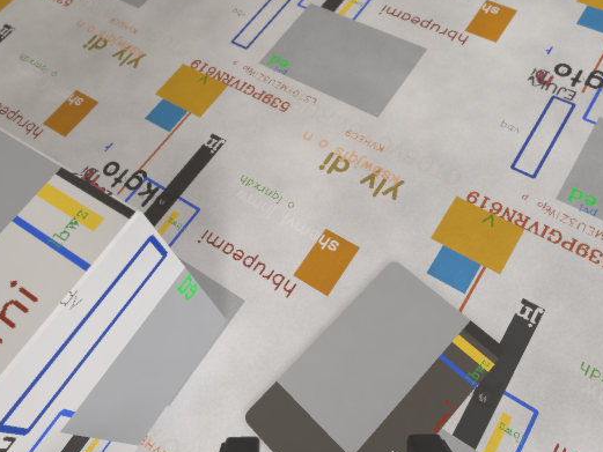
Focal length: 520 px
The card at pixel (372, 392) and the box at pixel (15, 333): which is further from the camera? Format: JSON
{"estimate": "card"}
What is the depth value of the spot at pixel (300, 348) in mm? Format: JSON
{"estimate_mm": 204}
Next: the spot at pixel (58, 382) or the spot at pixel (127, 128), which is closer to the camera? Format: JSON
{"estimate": "spot at pixel (58, 382)"}
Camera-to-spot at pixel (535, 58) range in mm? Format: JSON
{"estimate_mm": 255}
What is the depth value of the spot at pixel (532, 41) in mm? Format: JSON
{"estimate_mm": 260}
